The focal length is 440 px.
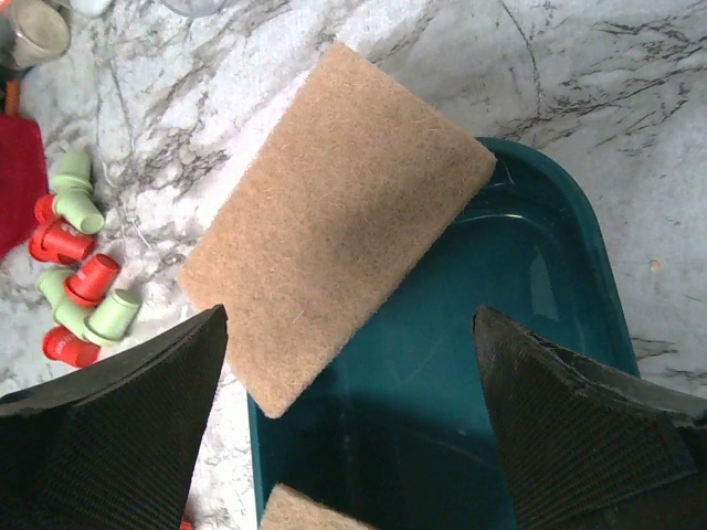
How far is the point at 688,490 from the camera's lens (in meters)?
0.057

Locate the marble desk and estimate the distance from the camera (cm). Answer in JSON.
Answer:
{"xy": [620, 99], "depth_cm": 20.0}

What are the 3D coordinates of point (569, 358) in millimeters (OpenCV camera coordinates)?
(48, 20, 97)

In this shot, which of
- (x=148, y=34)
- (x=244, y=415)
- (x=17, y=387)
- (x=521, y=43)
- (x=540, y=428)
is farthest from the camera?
(x=17, y=387)

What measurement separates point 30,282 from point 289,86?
0.408 m

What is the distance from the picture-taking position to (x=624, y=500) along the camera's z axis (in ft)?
0.223

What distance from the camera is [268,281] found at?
204 millimetres

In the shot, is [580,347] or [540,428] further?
[580,347]

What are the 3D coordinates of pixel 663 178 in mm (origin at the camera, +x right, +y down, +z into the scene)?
(134, -39, 187)

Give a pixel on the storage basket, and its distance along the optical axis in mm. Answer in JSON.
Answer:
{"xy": [554, 276], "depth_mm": 201}

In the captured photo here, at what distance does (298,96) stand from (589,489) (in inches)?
7.36

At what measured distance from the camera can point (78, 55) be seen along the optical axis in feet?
1.648

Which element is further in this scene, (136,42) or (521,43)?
(136,42)

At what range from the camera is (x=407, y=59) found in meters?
0.264

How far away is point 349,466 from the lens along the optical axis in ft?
0.809

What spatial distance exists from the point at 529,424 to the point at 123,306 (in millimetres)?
351

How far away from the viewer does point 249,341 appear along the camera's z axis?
0.676 feet

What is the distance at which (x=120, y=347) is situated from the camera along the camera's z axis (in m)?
0.386
